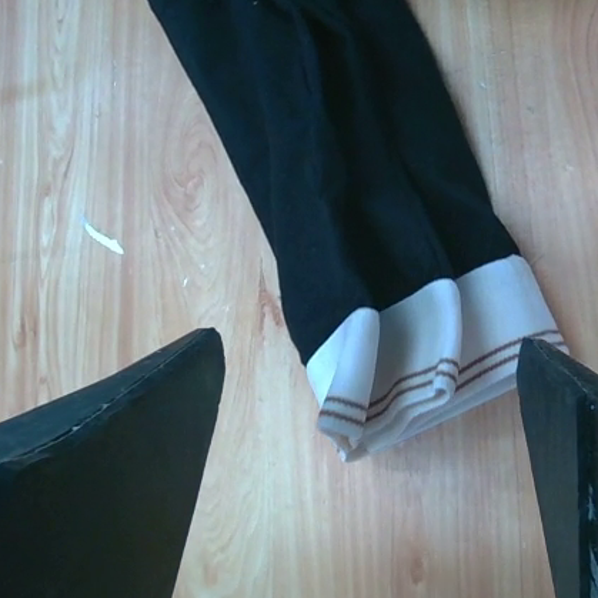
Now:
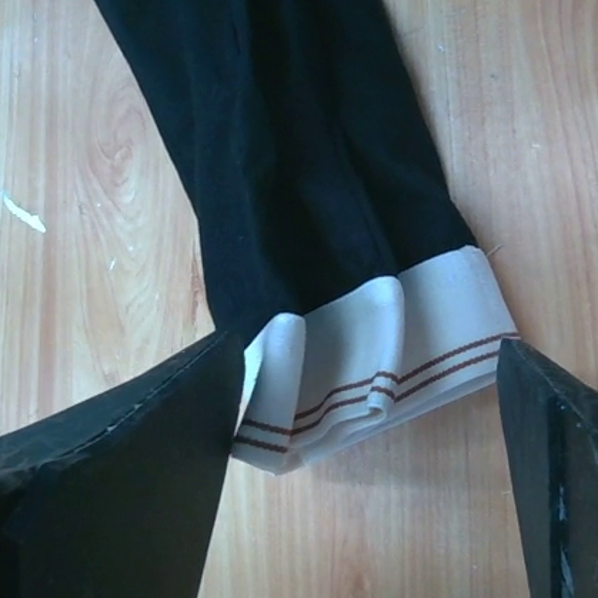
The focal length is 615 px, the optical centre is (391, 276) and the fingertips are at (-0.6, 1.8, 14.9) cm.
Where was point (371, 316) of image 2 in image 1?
[433, 312]
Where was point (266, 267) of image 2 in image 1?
[343, 270]
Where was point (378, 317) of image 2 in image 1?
[439, 314]
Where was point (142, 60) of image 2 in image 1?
[216, 101]
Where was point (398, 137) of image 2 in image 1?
[448, 163]
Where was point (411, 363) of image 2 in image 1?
[468, 355]
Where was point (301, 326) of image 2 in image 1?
[376, 320]
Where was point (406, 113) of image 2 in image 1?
[454, 142]
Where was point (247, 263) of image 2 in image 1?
[322, 269]
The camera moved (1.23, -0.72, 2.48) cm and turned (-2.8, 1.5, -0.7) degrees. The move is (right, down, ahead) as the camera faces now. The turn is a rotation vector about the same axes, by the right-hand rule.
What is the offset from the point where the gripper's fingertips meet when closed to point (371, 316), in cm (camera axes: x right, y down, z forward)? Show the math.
In image 1: (433, 312)
Lens distortion: small
Without the rotation = (433, 312) rotated by (2.8, -1.5, 0.7) degrees = (417, 282)
Shift in x = 417 - 371 = 46 px
Pixels from centre = 417 - 391 = 26 px
Depth = (focal length * move right - pixels from centre * move ahead) / shift = (615 * 1.23 - 26 * 2.48) / 46 = (756.45 - 64.48) / 46 = 691.97 / 46 = 15.0 cm
Right of the camera = (x - centre x) * depth / focal length = (371 - 391) * 15.0 / 615 = -0.5 cm
Down from the camera = (y - centre y) * depth / focal length = (316 - 276) * 15.0 / 615 = 1.0 cm
From the fingertips = (right, down, depth) - fingertips = (-0.5, 1.0, 15.0) - (-0.6, 1.8, 14.9) = (0.1, -0.8, 0.1) cm
Between the fingers? maybe
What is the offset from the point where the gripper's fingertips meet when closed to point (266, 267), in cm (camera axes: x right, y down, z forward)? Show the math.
In image 1: (343, 270)
Lens distortion: small
Without the rotation = (343, 270) rotated by (2.8, -1.5, 0.7) degrees = (327, 239)
Shift in x = 327 - 266 = 61 px
Pixels from centre = 327 - 391 = -64 px
Depth = (focal length * move right - pixels from centre * move ahead) / shift = (615 * 1.23 - (-64) * 2.48) / 61 = (756.45 - (-158.72)) / 61 = 915.17 / 61 = 15.0 cm
Right of the camera = (x - centre x) * depth / focal length = (266 - 391) * 15.0 / 615 = -3.0 cm
Down from the camera = (y - centre y) * depth / focal length = (267 - 276) * 15.0 / 615 = -0.2 cm
From the fingertips = (right, down, depth) - fingertips = (-3.0, -0.2, 15.0) - (-0.6, 1.8, 14.9) = (-2.4, -2.0, 0.1) cm
Between the fingers? no
